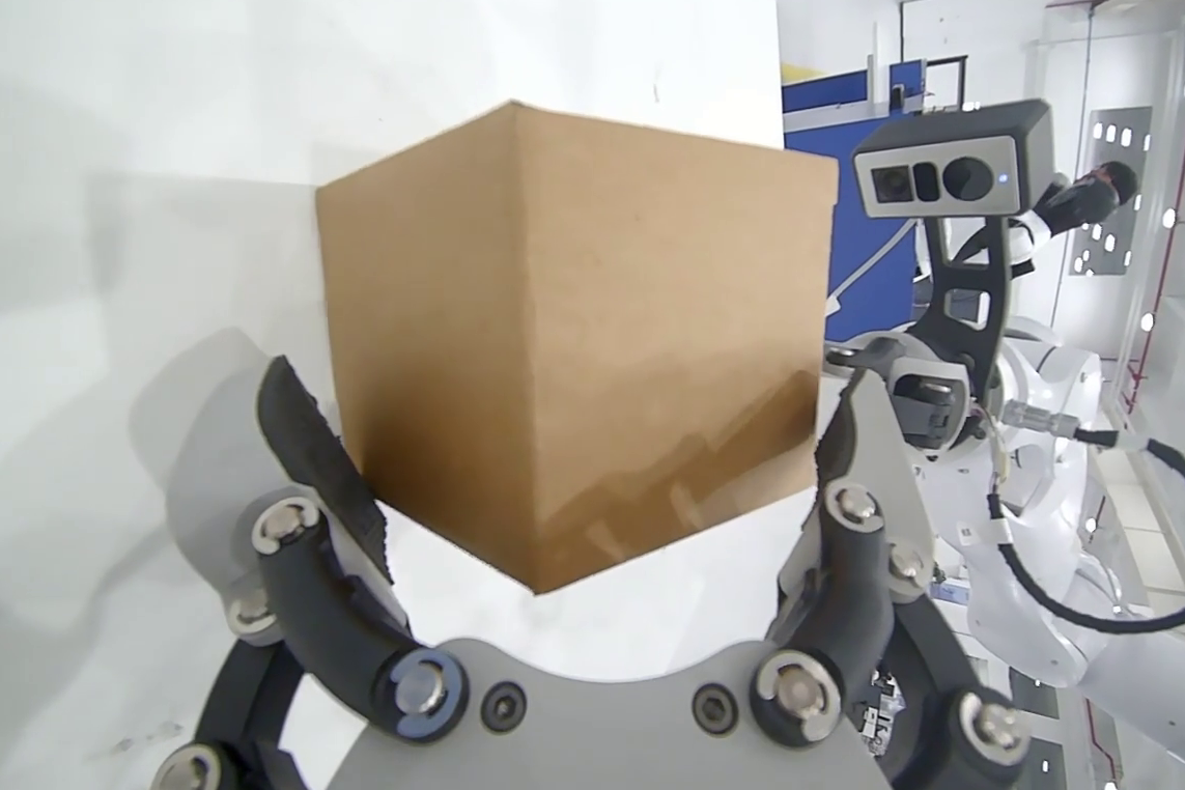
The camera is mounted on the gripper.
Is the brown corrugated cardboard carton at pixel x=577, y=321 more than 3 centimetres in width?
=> yes
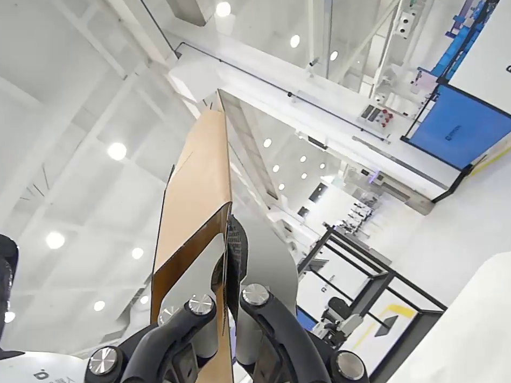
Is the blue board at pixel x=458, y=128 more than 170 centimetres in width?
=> no
